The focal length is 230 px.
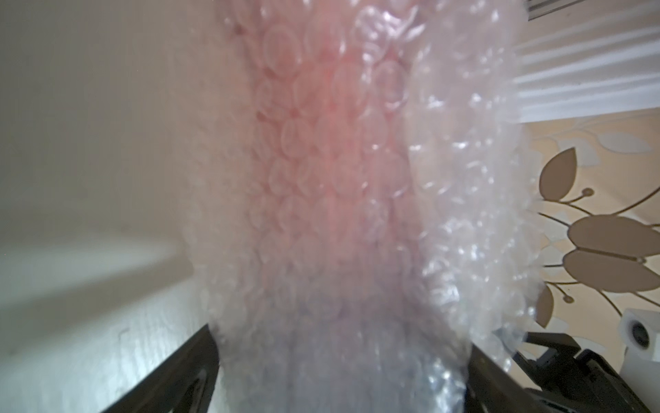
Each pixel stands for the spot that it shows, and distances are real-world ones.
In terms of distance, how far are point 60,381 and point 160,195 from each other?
2.93 inches

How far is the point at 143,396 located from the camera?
0.060m

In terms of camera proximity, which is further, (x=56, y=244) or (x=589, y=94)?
(x=589, y=94)

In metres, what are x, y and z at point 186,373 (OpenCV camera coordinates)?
(-0.045, 0.050, 0.073)

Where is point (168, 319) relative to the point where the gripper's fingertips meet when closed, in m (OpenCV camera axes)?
(-0.076, 0.001, 0.014)

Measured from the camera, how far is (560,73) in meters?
0.174

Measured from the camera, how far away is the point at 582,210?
48.2cm

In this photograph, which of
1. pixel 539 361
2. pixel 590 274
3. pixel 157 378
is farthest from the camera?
pixel 590 274

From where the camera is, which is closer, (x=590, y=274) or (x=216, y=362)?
(x=216, y=362)

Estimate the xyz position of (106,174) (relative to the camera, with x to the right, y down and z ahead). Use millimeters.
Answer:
(-87, -11, 90)

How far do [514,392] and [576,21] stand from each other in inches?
9.39

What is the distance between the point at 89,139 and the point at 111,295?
59 millimetres

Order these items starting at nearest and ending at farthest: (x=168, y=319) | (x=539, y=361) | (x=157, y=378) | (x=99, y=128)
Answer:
(x=157, y=378) < (x=99, y=128) < (x=168, y=319) < (x=539, y=361)

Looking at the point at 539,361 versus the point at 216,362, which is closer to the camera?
the point at 216,362

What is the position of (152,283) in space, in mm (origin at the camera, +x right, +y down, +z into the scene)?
(-80, 33, 104)

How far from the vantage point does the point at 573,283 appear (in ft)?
1.676

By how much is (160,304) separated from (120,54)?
99 millimetres

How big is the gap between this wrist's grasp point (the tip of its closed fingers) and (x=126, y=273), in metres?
0.089

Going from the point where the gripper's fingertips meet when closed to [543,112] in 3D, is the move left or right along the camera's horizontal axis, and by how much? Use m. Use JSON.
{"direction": "right", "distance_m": 0.186}

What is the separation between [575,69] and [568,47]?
1.6 centimetres

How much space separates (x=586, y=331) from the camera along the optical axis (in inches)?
20.01

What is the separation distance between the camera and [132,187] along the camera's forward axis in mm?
95

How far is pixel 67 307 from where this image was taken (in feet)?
0.286

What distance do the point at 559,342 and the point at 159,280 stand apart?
0.418 metres

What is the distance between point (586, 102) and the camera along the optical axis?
0.582 ft

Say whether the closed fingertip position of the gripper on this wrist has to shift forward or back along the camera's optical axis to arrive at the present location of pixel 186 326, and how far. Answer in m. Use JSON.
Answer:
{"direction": "forward", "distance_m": 0.020}

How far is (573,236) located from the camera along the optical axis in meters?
0.498
